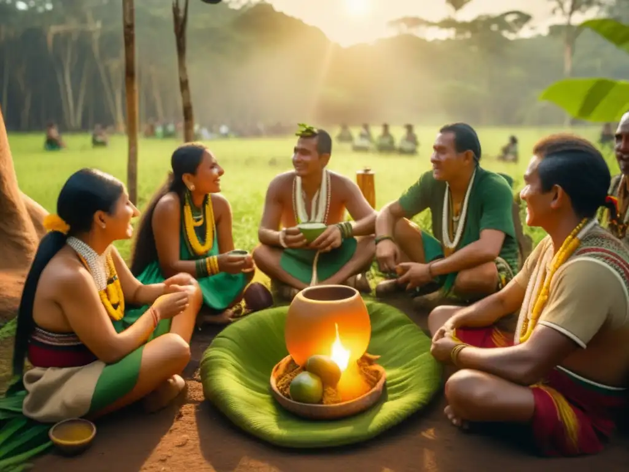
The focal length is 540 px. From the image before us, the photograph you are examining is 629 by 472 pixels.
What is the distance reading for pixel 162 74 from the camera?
71.2 ft

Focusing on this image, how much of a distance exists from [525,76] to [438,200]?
2185cm

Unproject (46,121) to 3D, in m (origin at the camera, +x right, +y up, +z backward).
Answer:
(-9.07, 3.88, -18.14)

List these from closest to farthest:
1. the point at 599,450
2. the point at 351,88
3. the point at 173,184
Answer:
the point at 599,450
the point at 173,184
the point at 351,88

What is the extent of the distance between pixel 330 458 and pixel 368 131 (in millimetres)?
14422

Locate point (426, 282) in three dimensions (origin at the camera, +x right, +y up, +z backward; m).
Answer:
(0.85, -0.35, -4.05)

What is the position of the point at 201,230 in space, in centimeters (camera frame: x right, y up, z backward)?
(-89, 5, -421)

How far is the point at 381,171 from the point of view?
491 inches

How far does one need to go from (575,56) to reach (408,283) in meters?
23.5

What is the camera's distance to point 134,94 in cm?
709

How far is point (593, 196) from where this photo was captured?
92.4 inches

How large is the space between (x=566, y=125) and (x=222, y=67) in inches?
555

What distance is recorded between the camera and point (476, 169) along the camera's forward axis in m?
4.06

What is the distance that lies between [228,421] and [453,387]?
1192 millimetres

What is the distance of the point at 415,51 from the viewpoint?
24.5 m

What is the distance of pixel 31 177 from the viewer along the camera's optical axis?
1151 cm

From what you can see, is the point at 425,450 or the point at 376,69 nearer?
the point at 425,450

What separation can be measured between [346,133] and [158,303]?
583 inches

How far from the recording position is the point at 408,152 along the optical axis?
1510 centimetres

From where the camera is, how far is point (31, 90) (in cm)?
1802

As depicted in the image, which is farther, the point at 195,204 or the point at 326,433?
the point at 195,204

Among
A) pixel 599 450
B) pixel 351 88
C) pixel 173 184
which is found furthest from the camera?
pixel 351 88

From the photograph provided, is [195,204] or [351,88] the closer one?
[195,204]
